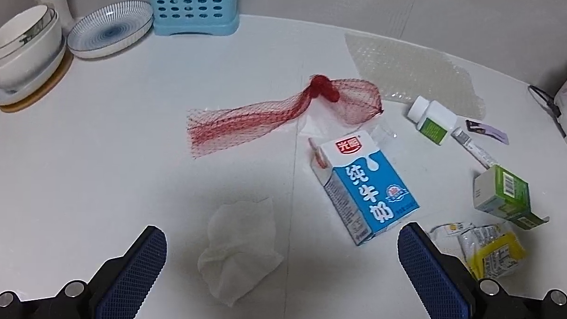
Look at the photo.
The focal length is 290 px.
Please work out how wide the blue-and-white carton is. In inches, please. No need to be exact. 3 inches
